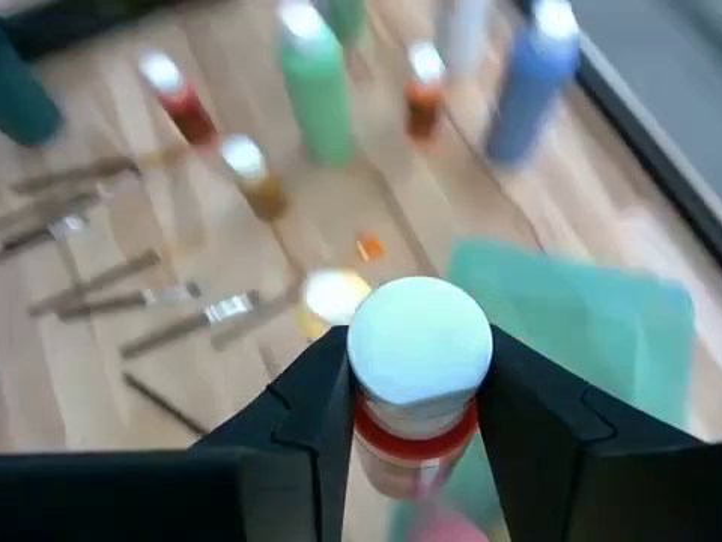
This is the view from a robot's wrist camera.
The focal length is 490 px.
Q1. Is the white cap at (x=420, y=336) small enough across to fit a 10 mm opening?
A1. no

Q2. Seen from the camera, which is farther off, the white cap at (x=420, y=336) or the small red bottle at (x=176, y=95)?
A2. the small red bottle

